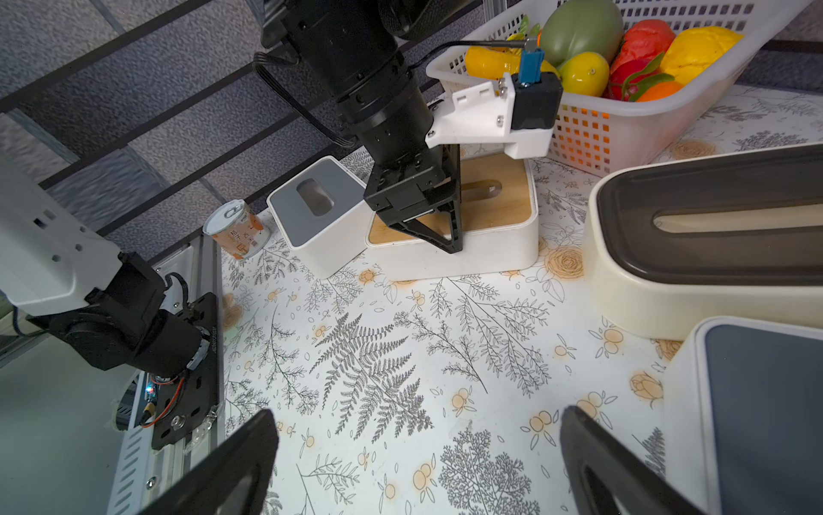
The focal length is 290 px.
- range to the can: 459 millimeters.
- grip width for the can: 95 millimeters.
